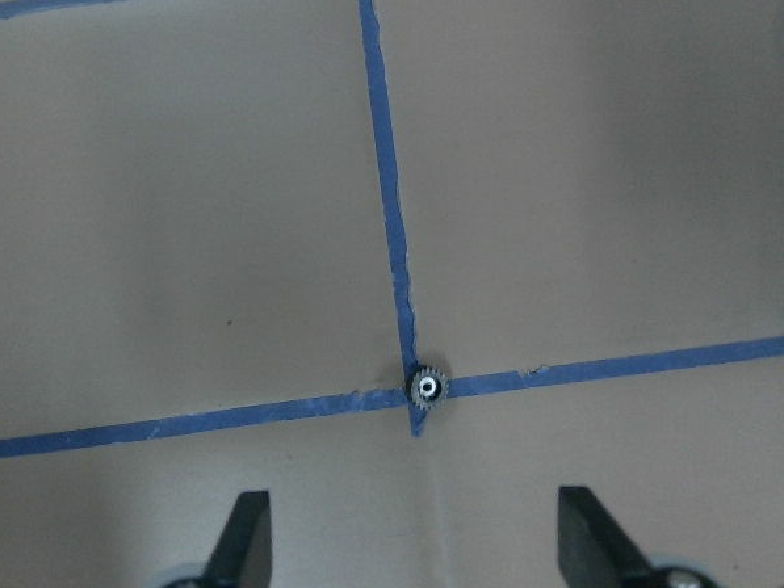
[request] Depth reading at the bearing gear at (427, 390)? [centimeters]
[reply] 31.9
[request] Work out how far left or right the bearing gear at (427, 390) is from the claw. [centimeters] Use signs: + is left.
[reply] -2.0
